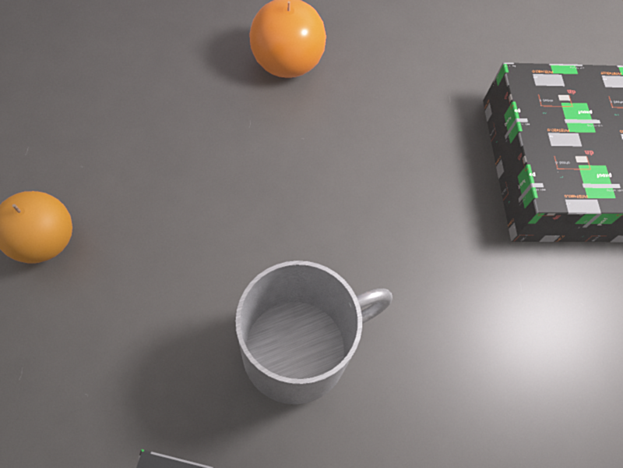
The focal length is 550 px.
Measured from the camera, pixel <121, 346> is 459 mm away.
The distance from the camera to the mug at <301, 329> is 471 mm.
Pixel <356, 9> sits 648 mm from the camera.
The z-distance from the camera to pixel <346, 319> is 436 mm.
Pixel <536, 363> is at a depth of 476 mm.
